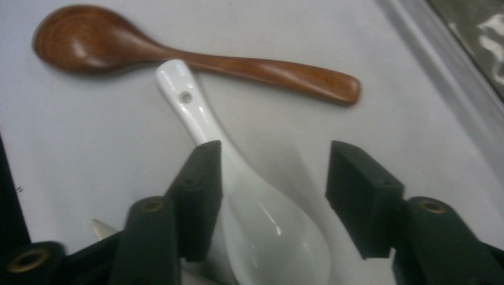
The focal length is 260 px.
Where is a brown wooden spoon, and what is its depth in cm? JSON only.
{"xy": [88, 42], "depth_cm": 13.3}
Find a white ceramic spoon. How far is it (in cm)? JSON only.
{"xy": [277, 247], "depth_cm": 9.9}
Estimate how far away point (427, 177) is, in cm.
12.9
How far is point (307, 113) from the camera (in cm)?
13.7
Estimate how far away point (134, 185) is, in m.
0.13
